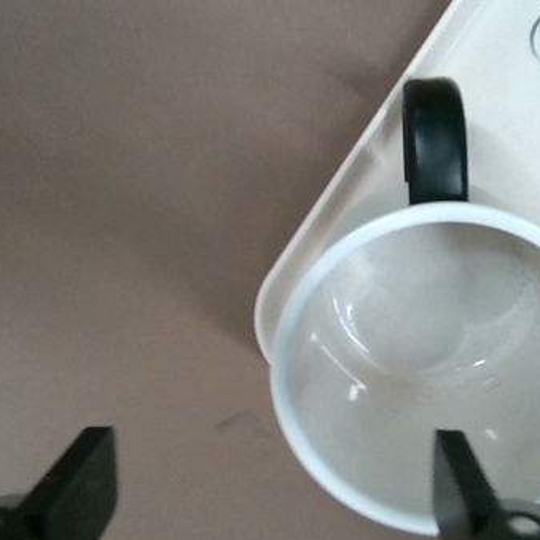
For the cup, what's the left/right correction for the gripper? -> right by 6.2 cm
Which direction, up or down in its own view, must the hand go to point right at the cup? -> up
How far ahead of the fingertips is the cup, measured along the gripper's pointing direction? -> 8.4 cm
